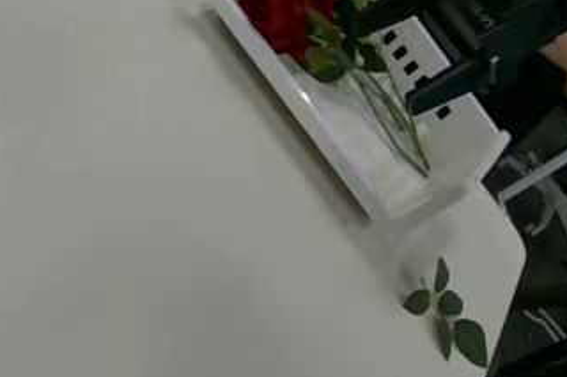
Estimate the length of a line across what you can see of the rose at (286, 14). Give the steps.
Actual size ~ 6.0 cm
Endpoints: (261, 35), (304, 0)
Size in pixels = sqrt((304 - 261)**2 + (35 - 0)**2) = 55 px
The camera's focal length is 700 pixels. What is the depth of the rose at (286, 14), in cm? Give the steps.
Depth = focal length * actual size / size in pixels = 700 * 6.0 / 55 = 76.4 cm
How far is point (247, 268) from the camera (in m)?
0.615
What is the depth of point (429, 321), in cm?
79.3
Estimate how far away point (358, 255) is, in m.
0.754
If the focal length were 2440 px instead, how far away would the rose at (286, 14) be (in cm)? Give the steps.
Depth = focal length * actual size / size in pixels = 2440 * 6.0 / 55 = 266.2 cm
